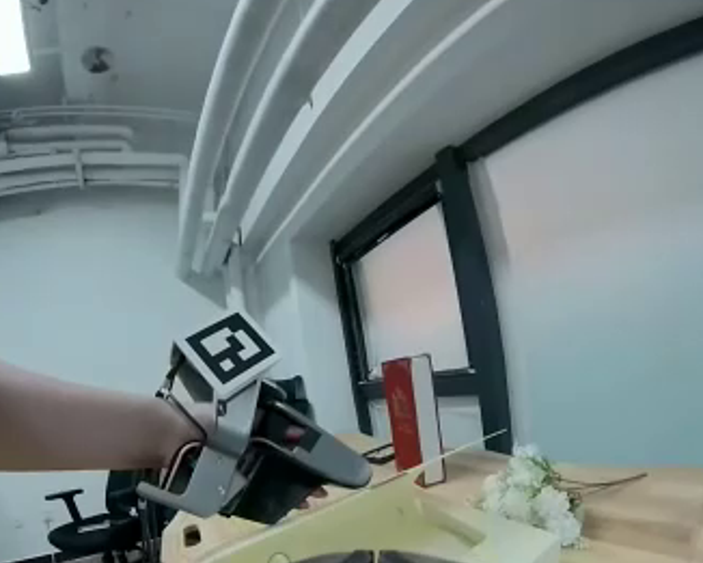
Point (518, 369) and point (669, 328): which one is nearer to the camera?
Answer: point (669, 328)
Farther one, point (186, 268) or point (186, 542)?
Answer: point (186, 268)
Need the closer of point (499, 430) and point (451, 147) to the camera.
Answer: point (499, 430)
